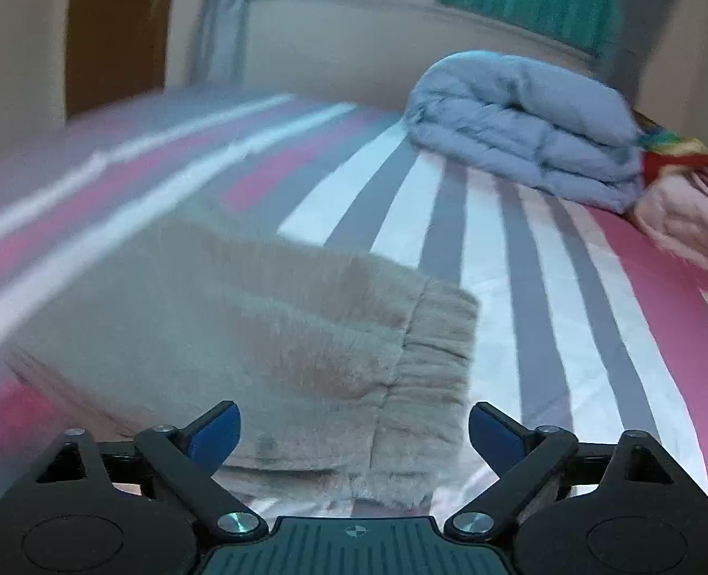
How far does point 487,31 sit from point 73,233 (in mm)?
1667

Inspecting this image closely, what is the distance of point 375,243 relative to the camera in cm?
37.7

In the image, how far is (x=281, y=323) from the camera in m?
0.26

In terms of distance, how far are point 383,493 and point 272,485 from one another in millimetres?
53

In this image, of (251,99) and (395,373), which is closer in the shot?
(395,373)

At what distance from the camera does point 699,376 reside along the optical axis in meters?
0.29

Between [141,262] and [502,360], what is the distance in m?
0.28

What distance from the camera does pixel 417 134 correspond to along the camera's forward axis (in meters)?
0.79

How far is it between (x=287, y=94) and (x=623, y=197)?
2.998ft

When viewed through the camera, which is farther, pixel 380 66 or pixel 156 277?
pixel 380 66

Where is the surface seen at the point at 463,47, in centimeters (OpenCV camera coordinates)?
(44.2, -99.6, 141.3)

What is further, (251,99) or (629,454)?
(251,99)

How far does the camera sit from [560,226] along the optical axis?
1.706ft

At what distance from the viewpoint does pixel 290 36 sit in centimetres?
151.9

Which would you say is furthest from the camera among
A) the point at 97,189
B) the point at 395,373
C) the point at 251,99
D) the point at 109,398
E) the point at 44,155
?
the point at 251,99

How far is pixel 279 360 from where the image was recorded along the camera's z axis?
23.5cm

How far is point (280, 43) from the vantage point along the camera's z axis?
1.54m

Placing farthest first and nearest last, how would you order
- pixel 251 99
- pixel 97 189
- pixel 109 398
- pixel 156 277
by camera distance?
pixel 251 99 → pixel 97 189 → pixel 156 277 → pixel 109 398

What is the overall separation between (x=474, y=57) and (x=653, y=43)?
135.4 centimetres

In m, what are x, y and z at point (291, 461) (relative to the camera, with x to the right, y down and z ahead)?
(-0.031, 0.084, 0.181)

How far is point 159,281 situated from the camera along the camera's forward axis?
10.83 inches

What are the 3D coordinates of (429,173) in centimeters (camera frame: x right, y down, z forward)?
(11.2, -17.1, 58.2)

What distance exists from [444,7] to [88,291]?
1703 mm
